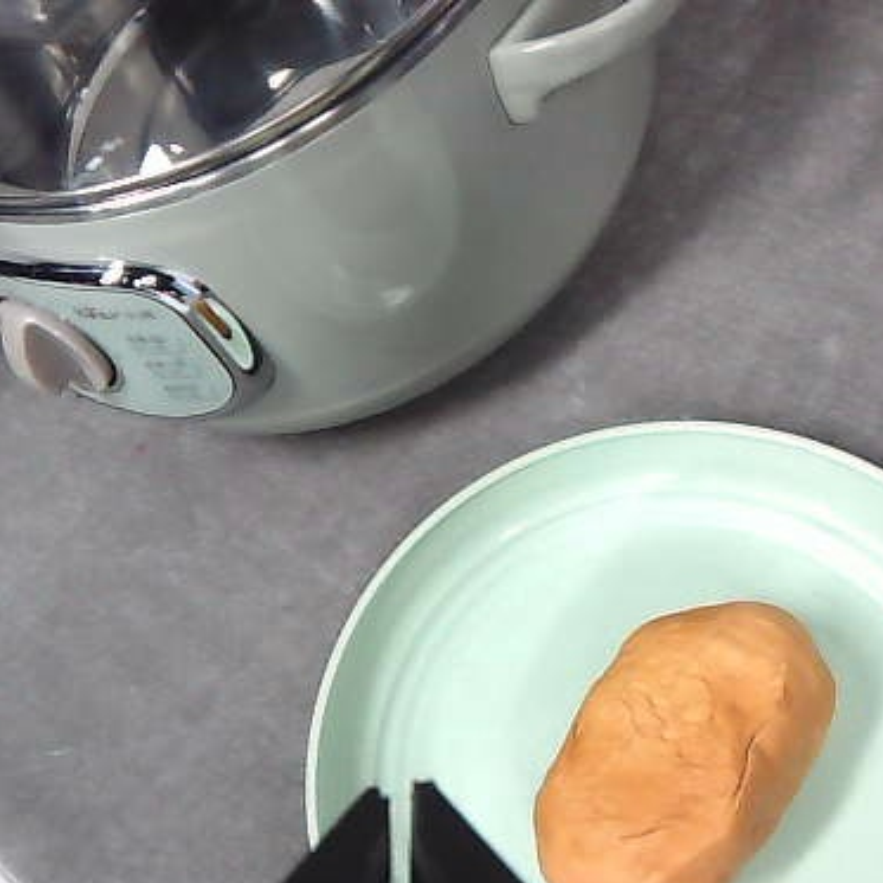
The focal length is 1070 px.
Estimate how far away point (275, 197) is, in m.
0.27
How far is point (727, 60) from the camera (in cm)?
39.3
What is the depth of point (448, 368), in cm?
34.6
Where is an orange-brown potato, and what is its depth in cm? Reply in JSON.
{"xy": [694, 739], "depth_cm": 24.8}
